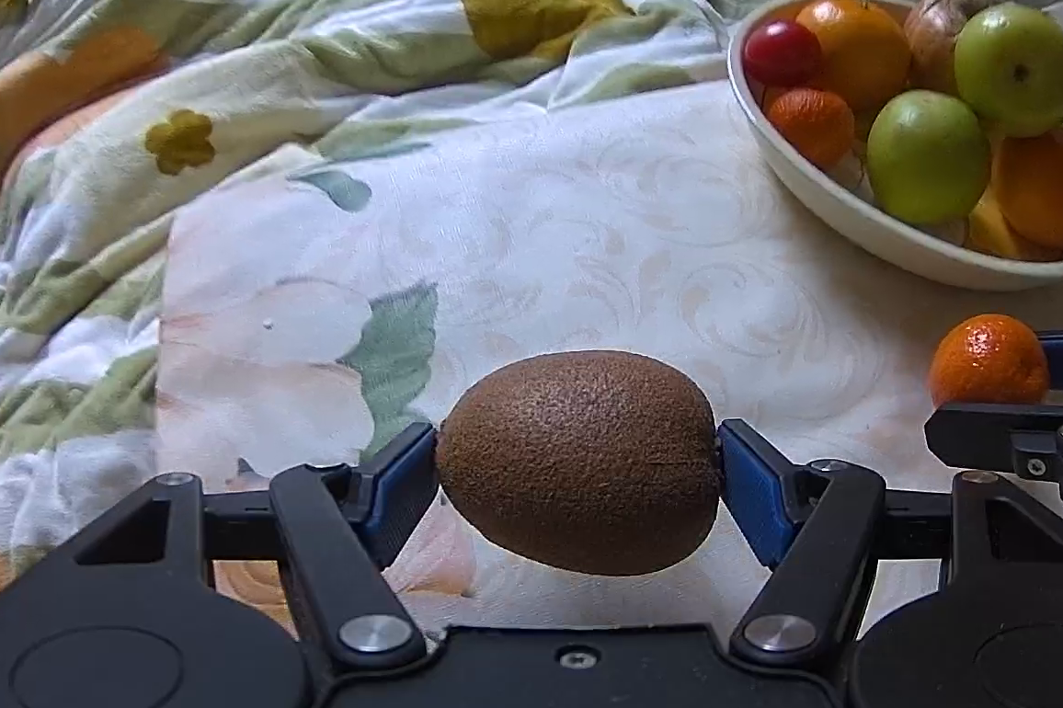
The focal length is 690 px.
If the image is cropped to the columns between its right edge and the tangerine @ (x=989, y=358)'s center, is the kiwi's center inside the crop?
Answer: no
If the kiwi were moved slightly leftward in the frame, would it get farther from the tangerine @ (x=989, y=358) in the image?
Answer: yes
